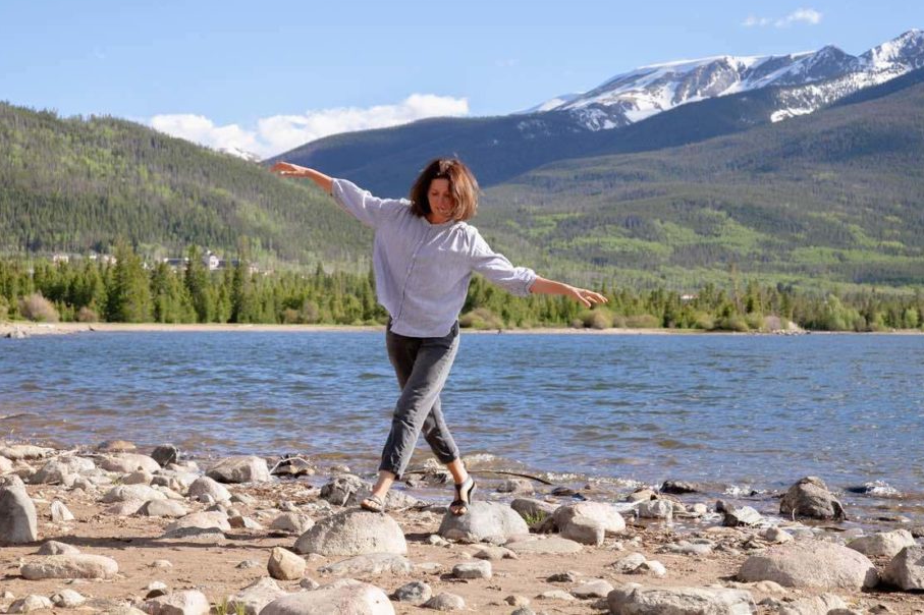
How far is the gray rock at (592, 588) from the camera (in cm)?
797.3
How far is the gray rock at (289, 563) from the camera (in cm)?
821.1
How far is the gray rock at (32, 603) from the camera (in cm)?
704.7
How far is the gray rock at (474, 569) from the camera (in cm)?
847.7
